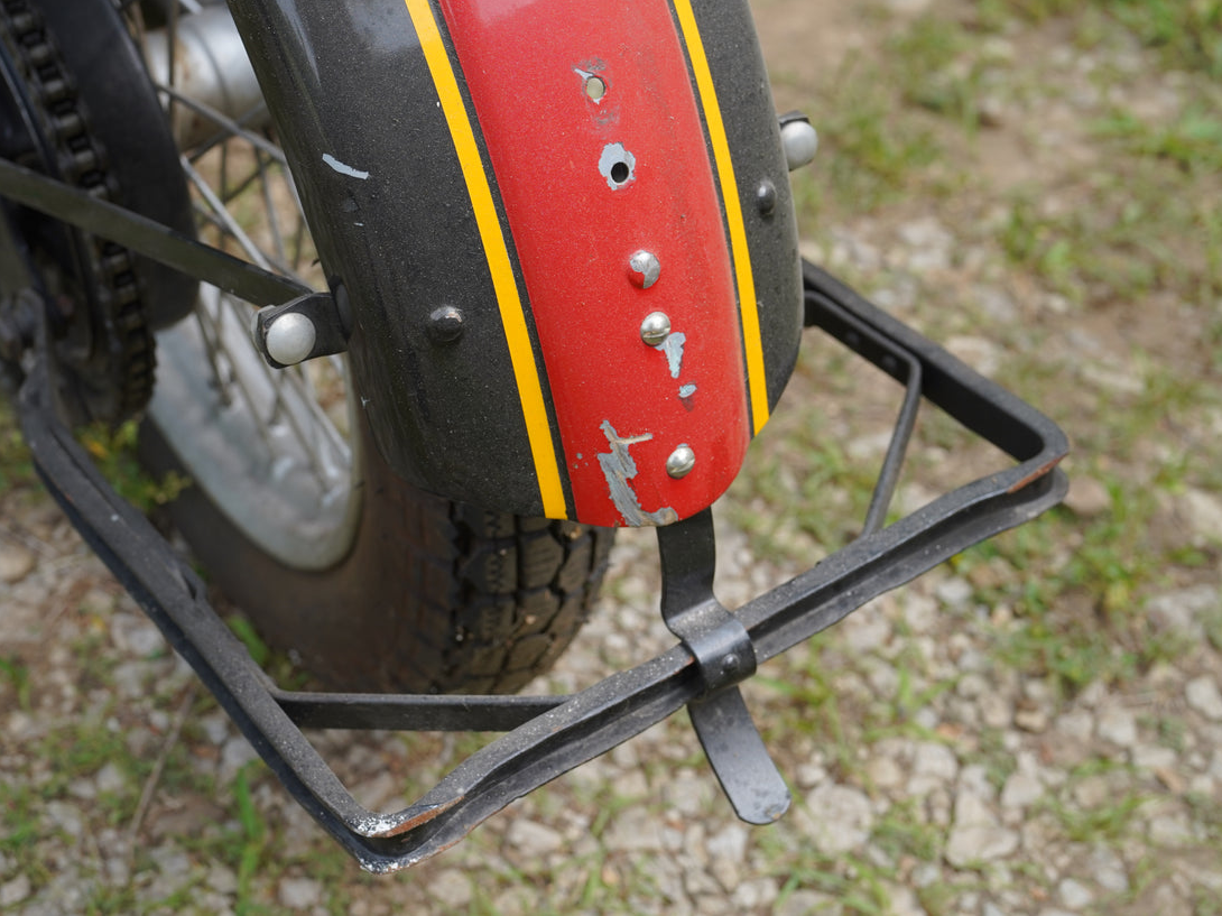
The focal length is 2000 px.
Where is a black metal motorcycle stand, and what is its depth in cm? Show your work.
Position in the image: (619, 694)
Endpoints: (213, 686), (1064, 491)
Size in pixels = √((1064 - 213)² + (686 - 491)²) = 873 px
Real size ≈ 30.4 cm
Distance from the camera = focal length · real size / size in pixels = 2000 · 30.4 / 873 = 69.6 cm
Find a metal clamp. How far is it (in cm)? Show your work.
Position in the image: (719, 669)
Endpoints: (677, 524), (761, 822)
Size in pixels = √((761 - 677)² + (822 - 524)²) = 310 px
Real size ≈ 10.7 cm
Distance from the camera = focal length · real size / size in pixels = 2000 · 10.7 / 310 = 69.0 cm
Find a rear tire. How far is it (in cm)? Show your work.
Position in the image: (408, 585)
Endpoints: (161, 515), (586, 614)
Size in pixels = √((586 - 161)² + (614 - 515)²) = 436 px
Real size ≈ 17.7 cm
Distance from the camera = focal length · real size / size in pixels = 2000 · 17.7 / 436 = 81.2 cm
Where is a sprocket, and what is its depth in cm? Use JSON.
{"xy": [64, 131], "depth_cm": 83.4}
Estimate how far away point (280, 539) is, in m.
0.943
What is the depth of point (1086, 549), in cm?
104.2
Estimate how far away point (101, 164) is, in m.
0.844
